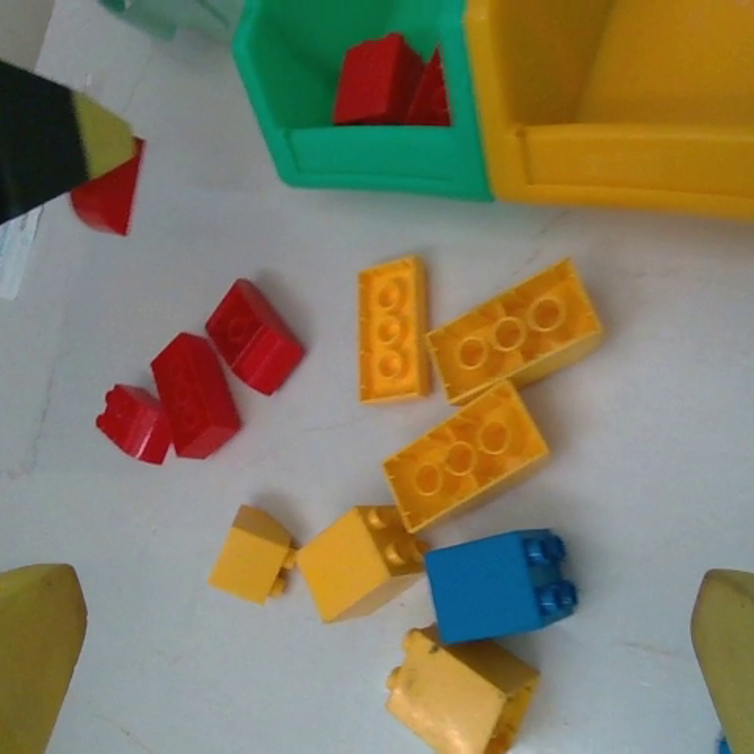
What is the lateral distance, with direction, from the gripper tips to the small orange-yellow lego @ (462, 698) (metres)?
0.026 metres to the right

In image terms, is the blue cube @ (500, 585) left of the end effector?
no

As the gripper's camera sees it, which way, up or down, to aim at the small orange-yellow lego @ (462, 698)?
down

How far am I from the yellow brick @ (363, 558), measured at the fingertips (metres)?
approx. 0.149 metres

how much further forward from the jaw tips to the small orange-yellow lego @ (462, 698)
(in metres)
approx. 0.067 metres

